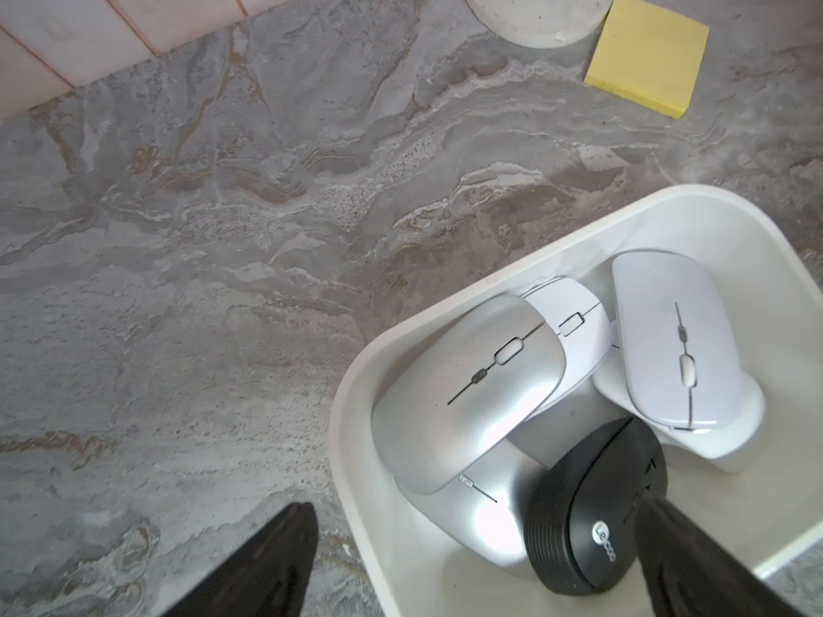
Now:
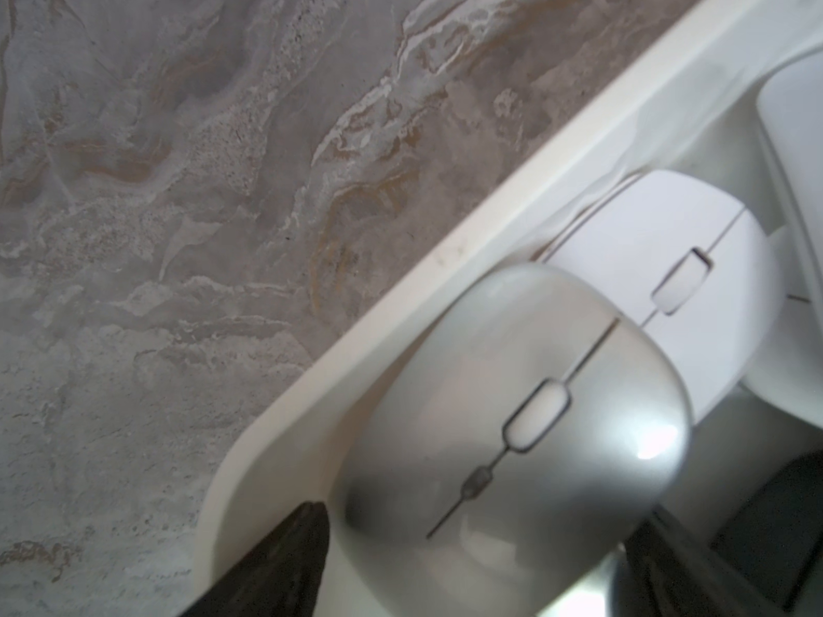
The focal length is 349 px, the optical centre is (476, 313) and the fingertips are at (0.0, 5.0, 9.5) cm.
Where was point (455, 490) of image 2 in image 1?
[468, 378]
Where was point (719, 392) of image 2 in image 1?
[580, 376]
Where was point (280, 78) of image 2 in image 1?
[387, 179]
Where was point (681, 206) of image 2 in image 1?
[576, 294]
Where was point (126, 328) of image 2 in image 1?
[230, 287]
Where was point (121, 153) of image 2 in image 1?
[269, 184]
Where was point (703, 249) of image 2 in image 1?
[581, 313]
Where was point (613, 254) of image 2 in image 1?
[546, 305]
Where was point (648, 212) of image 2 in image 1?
[561, 293]
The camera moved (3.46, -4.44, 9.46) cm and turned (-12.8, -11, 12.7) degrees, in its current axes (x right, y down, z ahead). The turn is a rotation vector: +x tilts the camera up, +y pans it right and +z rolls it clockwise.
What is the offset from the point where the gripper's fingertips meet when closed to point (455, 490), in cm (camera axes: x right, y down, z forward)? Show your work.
Match in image 1: (468, 378)
Lens distortion: small
Corrected for the turn = (468, 378) rotated by (12.8, 11, -12.7) degrees = (541, 293)
Shift in y = 293 - 490 = -197 px
Pixels from centre = 293 - 313 = -20 px
Depth = (focal length * move down - pixels from centre * move ahead) / shift = (349 * (-4.44) - (-20) * 9.46) / (-197) = (-1549.56 - (-189.2)) / (-197) = -1360.36 / (-197) = 6.9 cm
Right of the camera ≈ -0.4 cm
Down from the camera ≈ 3.3 cm
Offset = (right, down, depth) - fingertips = (-0.4, 3.3, 6.9) - (0.0, 5.0, 9.5) = (-0.4, -1.7, -2.6) cm
Would the fingertips close on that exact spot? no
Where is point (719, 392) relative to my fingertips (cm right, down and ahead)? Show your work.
Match in image 1: (580, 376)
Lens distortion: small
Corrected for the turn = (580, 376) rotated by (12.8, 11, -12.7) degrees = (661, 266)
Shift in y = 266 - 392 = -126 px
Pixels from centre = 266 - 313 = -47 px
Depth = (focal length * move down - pixels from centre * move ahead) / shift = (349 * (-4.44) - (-47) * 9.46) / (-126) = (-1549.56 - (-444.62)) / (-126) = -1104.94 / (-126) = 8.8 cm
Right of the camera ≈ 6.1 cm
Down from the camera ≈ 1.8 cm
Offset = (right, down, depth) - fingertips = (6.1, 1.8, 8.8) - (0.0, 5.0, 9.5) = (6.1, -3.2, -0.7) cm
Would the fingertips close on that exact spot? no
